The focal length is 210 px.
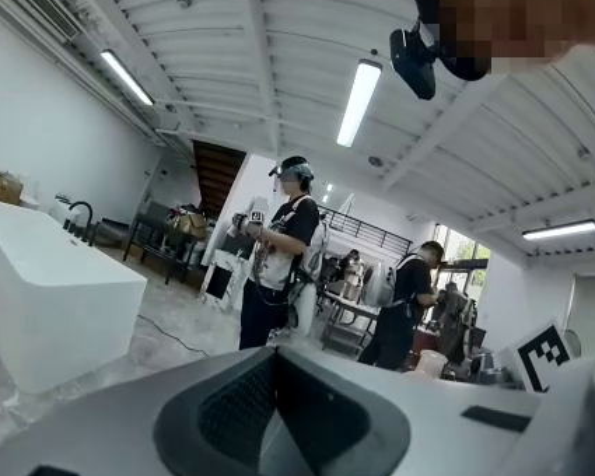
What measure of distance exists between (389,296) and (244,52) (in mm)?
2793

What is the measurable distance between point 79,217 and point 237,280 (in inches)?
118.62

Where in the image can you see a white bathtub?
(48, 290)

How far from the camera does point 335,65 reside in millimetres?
1695

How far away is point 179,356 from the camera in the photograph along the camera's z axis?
4.352ft

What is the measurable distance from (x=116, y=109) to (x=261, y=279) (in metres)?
4.320

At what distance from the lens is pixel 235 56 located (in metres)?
1.840

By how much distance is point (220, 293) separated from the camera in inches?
105.49

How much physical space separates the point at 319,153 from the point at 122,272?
3187mm

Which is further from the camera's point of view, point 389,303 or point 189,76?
point 189,76

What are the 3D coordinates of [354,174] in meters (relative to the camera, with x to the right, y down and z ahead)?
(0.974, -1.067, 3.477)

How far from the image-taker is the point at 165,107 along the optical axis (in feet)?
8.300

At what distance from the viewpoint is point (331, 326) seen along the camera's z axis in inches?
121.81

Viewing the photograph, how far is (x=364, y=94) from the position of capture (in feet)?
5.286

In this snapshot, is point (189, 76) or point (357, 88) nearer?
point (357, 88)

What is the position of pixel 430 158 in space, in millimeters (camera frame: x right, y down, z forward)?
(1737, -1019, 2482)

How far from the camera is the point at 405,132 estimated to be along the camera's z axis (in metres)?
2.241

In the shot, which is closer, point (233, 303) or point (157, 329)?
point (157, 329)
